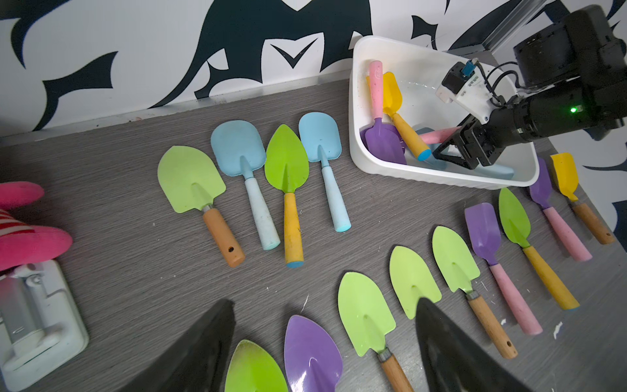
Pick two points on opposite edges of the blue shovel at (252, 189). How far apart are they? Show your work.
Real size ≈ 20.0 cm
Edge pixels: (228, 121), (273, 247)
Apparent size = √((273 − 228)² + (247 − 121)²) = 134 px
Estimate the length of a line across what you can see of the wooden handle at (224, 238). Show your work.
Real size ≈ 8.3 cm
Edge pixels: (208, 210), (239, 264)
Apparent size = √((239 − 208)² + (264 − 210)²) = 62 px
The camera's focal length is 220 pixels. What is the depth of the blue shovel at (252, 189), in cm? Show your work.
Depth = focal length × real size ÷ apparent size = 220 × 20.0 ÷ 134 = 32.8 cm
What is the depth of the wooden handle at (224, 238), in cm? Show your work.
Depth = focal length × real size ÷ apparent size = 220 × 8.3 ÷ 62 = 29.5 cm
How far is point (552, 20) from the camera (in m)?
0.520
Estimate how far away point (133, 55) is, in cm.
29.1
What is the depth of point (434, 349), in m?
0.079
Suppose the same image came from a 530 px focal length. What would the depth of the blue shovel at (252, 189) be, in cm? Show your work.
Depth = focal length × real size ÷ apparent size = 530 × 20.0 ÷ 134 = 79.1 cm
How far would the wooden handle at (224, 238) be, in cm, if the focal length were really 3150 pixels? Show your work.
Depth = focal length × real size ÷ apparent size = 3150 × 8.3 ÷ 62 = 421.7 cm
